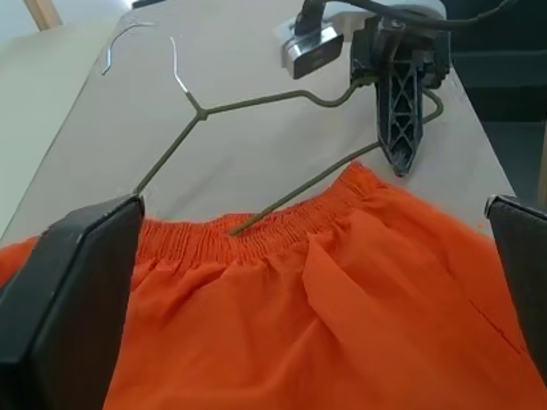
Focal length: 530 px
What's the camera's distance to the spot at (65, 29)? 73.2 centimeters
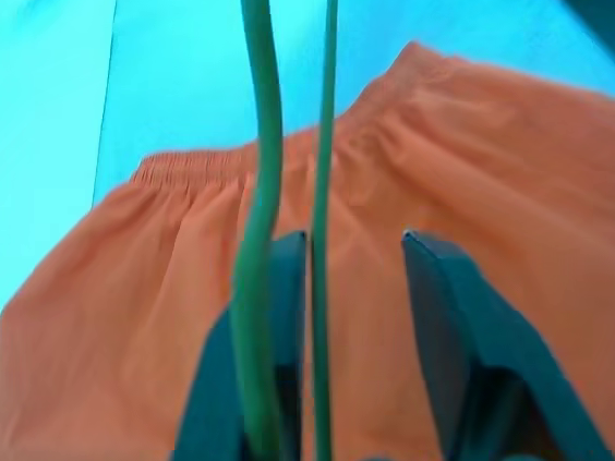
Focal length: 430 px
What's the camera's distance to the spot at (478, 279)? 7.5 centimeters
